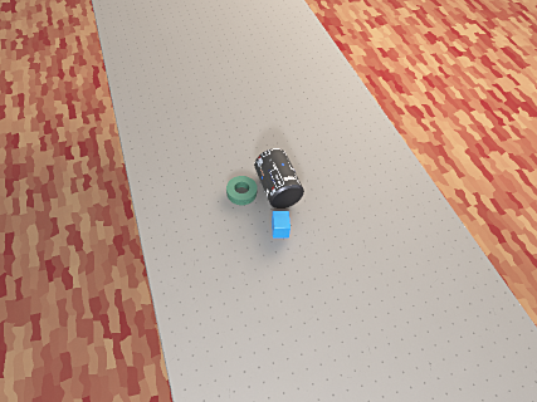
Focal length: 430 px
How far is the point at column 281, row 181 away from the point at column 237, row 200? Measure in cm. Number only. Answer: 10
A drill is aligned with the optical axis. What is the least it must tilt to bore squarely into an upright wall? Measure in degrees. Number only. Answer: 53
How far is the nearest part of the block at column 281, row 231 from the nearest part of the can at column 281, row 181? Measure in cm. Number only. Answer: 2
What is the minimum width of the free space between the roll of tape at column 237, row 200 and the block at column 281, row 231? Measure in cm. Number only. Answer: 6
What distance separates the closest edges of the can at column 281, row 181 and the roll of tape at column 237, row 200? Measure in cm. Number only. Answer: 1
